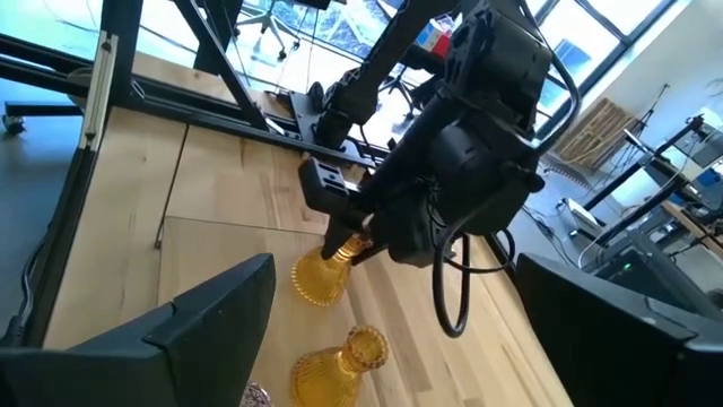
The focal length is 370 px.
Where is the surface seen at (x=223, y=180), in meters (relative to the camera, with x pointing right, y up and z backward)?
(-0.217, 0.034, -0.546)

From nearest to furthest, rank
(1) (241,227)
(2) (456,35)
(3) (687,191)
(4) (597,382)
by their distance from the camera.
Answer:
(4) (597,382) < (2) (456,35) < (1) (241,227) < (3) (687,191)

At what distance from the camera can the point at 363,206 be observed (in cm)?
34.6

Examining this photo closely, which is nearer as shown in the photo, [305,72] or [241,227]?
[241,227]

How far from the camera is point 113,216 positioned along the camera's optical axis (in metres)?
0.415

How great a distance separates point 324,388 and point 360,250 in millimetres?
139

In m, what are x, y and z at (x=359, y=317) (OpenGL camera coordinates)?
(-0.011, -0.155, -0.496)

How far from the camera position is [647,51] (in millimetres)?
4590

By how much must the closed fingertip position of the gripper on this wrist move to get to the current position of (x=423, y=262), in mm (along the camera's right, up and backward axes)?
(37, -34, -211)

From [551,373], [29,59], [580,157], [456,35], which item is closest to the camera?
[456,35]

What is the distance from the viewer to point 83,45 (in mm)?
1815

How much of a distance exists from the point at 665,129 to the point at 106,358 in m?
6.547

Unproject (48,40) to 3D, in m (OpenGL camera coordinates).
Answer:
(-1.516, 0.769, -1.716)

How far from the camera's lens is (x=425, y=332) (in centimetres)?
53.7

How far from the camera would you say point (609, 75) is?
4872mm

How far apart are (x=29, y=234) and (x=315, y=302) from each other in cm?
124.3

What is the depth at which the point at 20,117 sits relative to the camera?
1.385m

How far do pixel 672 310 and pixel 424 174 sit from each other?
0.258m

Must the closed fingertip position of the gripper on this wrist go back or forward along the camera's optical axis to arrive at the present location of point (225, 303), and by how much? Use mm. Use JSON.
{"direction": "back", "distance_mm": 34}

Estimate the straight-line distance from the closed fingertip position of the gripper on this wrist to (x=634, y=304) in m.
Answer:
0.056

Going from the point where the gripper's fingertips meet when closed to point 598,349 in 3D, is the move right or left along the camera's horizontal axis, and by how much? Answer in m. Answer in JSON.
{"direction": "right", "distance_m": 0.037}

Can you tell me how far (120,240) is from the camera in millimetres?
401

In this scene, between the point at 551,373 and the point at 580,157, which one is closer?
the point at 551,373

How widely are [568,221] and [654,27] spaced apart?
2.868m

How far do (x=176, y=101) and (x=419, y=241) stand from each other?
20.28 inches

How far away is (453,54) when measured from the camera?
292mm

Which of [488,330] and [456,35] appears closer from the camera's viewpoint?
[456,35]
